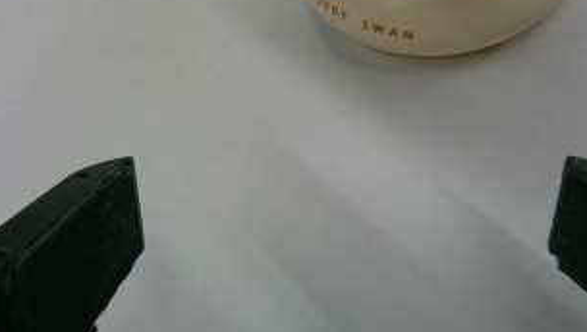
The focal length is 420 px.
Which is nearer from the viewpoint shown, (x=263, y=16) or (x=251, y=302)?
(x=251, y=302)

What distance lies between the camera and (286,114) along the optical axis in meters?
0.151

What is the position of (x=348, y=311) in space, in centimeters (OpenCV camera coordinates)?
(1.5, 4.0, 11.8)

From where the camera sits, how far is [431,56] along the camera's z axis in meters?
0.149

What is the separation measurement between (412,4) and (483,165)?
0.176 feet

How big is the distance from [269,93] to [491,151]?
0.079m

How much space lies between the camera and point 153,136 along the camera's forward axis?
159mm

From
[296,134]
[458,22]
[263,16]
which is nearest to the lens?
[458,22]

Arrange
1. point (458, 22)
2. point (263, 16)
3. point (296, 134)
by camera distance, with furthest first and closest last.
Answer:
point (263, 16) > point (296, 134) > point (458, 22)

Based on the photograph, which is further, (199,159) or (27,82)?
(27,82)

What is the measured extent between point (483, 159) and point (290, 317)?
7.5cm

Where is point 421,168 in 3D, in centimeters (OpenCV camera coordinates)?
(4.1, 0.1, 13.1)

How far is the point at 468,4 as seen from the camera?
12.0cm

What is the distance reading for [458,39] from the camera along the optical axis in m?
0.128

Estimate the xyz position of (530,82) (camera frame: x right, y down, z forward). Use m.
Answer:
(0.079, -0.028, 0.136)

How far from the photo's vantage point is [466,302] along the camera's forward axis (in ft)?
0.369

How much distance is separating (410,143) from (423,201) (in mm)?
20

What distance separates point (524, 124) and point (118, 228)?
4.73 inches

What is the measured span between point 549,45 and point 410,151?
0.211ft

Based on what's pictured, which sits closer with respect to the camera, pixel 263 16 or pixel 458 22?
pixel 458 22

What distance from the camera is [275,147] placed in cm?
14.6

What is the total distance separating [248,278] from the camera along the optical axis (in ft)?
0.419

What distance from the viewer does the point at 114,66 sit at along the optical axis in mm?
181
